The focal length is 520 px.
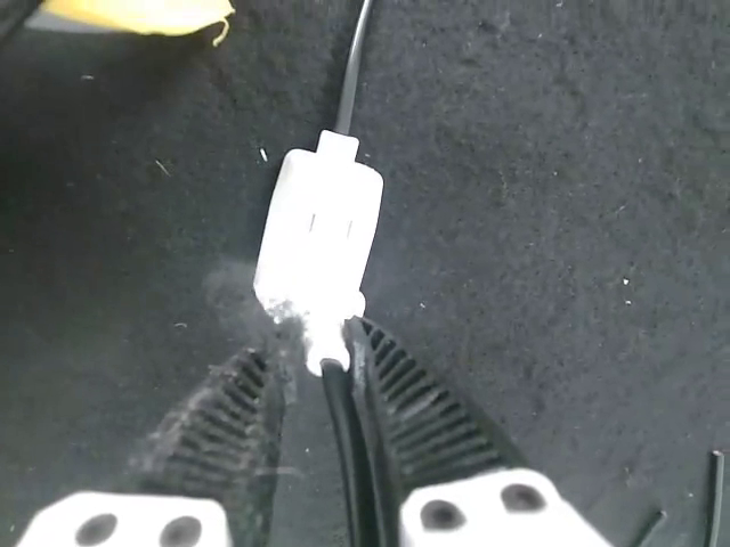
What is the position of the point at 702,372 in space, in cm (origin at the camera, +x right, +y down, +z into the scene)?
(14.1, 4.3, 21.3)

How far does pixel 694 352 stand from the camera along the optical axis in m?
0.210

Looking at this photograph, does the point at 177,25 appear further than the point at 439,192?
No

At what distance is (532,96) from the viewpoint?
166mm

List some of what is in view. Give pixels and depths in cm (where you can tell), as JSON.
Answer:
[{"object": "black cable", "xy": [343, 445]}, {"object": "plug", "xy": [325, 349]}, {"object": "white socket", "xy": [321, 234], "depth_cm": 14.3}]

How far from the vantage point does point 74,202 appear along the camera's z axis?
15.4 centimetres

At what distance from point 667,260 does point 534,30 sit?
0.099 meters

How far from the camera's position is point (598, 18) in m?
0.161

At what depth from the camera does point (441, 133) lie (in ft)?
0.541

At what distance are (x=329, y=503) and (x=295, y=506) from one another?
0.042 ft

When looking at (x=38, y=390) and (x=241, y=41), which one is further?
(x=38, y=390)

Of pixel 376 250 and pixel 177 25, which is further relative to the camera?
pixel 376 250

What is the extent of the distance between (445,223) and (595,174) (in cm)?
5.5

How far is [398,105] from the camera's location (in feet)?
0.525

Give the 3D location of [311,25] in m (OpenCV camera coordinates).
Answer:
(-0.013, -0.069, 0.149)

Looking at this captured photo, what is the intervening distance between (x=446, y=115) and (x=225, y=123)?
0.068 m

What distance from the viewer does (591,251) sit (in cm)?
18.7

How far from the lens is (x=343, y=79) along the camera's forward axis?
15.5 centimetres
